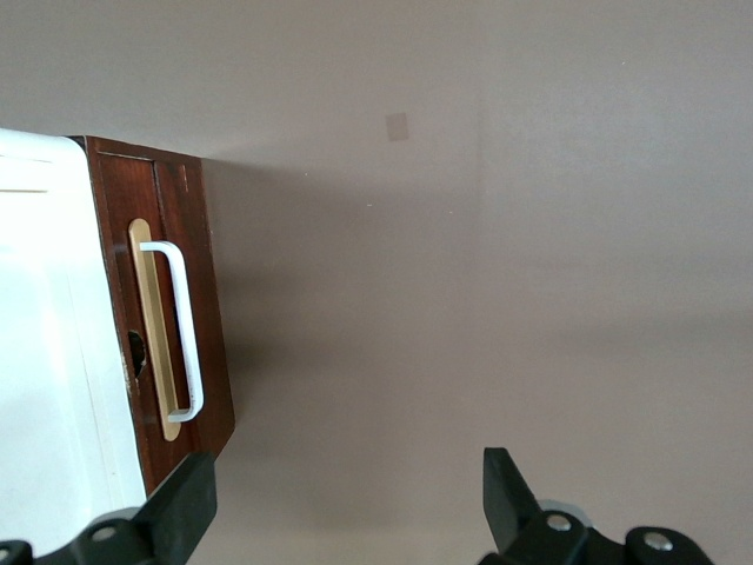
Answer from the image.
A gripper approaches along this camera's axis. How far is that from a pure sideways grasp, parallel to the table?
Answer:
78 degrees
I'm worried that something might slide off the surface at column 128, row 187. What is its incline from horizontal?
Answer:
89 degrees
